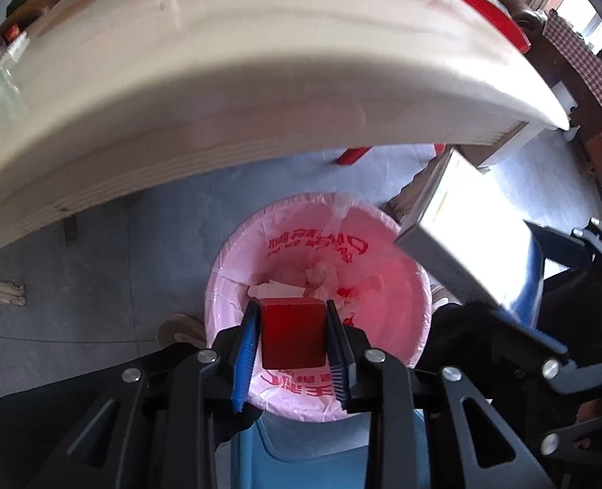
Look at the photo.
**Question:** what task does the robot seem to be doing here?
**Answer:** throwing away trash

**Question:** Estimate the distance that separates the small red box located at (292, 333) and the pink-lined trash bin located at (317, 279).
**Answer:** approx. 38.1cm

**Question:** Which is farther away in this picture, the pink-lined trash bin located at (317, 279) or the small red box located at (292, 333)?
**Answer:** the pink-lined trash bin

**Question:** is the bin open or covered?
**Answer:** It's open at the top, with no lid on it.

**Question:** i need the depth for pixel (474, 106)
**Answer:** approx. 14.8cm

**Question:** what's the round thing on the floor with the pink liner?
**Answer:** a trash bin

